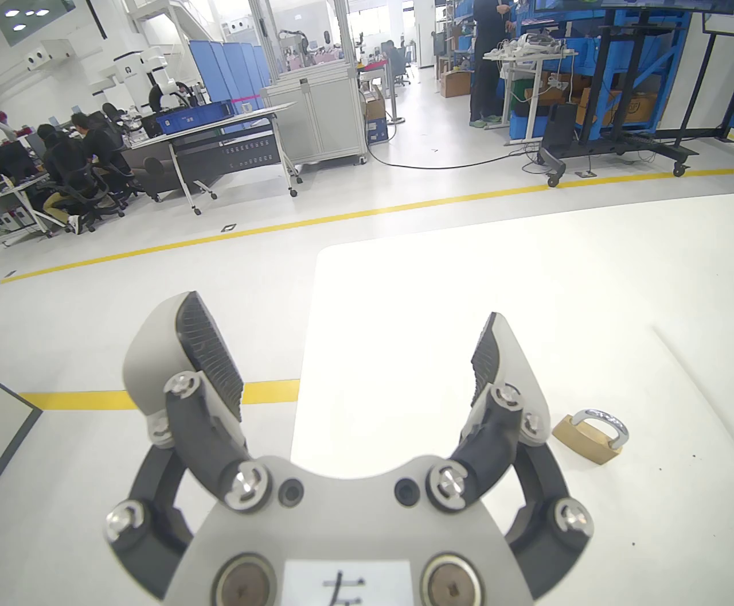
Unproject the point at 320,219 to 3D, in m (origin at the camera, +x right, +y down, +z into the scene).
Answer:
(-0.298, -0.682, 2.216)

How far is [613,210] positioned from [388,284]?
434 mm

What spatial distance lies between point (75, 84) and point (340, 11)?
164.76 inches

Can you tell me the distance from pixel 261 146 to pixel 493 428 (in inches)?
123.74

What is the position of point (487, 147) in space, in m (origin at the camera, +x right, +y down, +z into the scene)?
(1.346, -1.611, 2.753)

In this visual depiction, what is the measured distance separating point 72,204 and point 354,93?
12.164 ft

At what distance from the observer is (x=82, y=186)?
316.5 cm

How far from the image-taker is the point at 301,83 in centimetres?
259.4

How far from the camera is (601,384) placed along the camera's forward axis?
26.7 centimetres

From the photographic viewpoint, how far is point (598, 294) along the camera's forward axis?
343mm

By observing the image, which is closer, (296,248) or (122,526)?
(122,526)

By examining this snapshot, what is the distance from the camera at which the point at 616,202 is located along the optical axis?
169.3 cm

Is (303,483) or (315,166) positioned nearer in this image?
(303,483)

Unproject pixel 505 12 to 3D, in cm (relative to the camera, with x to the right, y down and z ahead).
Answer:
(172.1, -337.2, 286.1)

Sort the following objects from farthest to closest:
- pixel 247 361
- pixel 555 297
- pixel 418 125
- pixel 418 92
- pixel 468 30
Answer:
pixel 418 92, pixel 468 30, pixel 418 125, pixel 247 361, pixel 555 297

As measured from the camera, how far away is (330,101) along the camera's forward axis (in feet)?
8.842

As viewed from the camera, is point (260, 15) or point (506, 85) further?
point (506, 85)

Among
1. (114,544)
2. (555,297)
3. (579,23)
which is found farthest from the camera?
(579,23)

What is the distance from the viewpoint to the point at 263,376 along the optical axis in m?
1.228

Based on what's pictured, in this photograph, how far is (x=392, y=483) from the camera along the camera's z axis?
64 mm

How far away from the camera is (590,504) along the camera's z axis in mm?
204

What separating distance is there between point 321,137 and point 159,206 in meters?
2.140

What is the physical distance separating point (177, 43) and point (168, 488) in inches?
269.55
